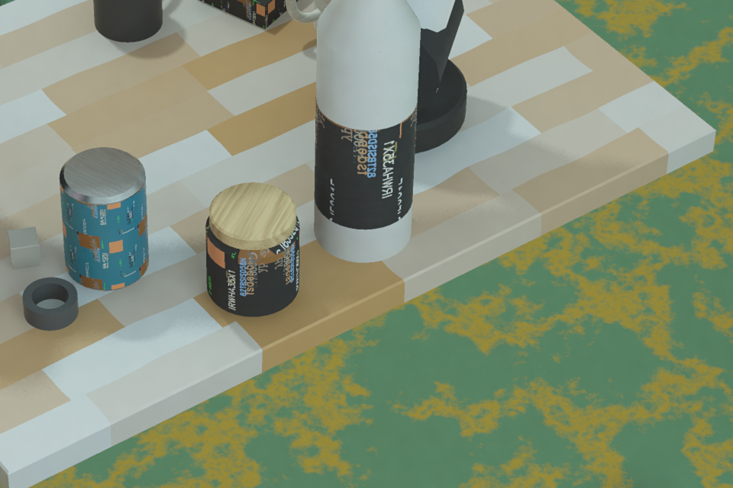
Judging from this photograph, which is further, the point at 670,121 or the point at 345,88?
the point at 670,121

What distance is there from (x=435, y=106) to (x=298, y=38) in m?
0.195

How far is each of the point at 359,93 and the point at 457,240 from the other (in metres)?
0.218

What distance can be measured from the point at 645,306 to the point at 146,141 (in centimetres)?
126.7

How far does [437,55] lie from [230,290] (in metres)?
0.303

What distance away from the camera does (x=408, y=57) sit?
2.343 metres

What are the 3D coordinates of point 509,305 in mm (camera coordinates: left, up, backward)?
(-191, -82, -3706)

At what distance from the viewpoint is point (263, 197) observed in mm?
2400

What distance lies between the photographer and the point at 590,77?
268.3 cm

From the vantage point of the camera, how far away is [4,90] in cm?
264.7

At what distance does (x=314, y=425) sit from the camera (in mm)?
3534

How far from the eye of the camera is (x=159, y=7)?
2705 millimetres

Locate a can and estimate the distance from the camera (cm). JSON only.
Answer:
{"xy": [104, 218], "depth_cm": 238.4}

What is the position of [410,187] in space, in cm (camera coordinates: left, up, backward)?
(-3.9, 5.0, -245.8)

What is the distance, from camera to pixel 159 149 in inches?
101.91

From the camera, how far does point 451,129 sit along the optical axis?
2.597 metres

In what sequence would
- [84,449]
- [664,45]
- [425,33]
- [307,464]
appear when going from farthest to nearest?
[664,45] → [307,464] → [425,33] → [84,449]

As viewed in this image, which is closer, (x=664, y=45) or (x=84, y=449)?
(x=84, y=449)
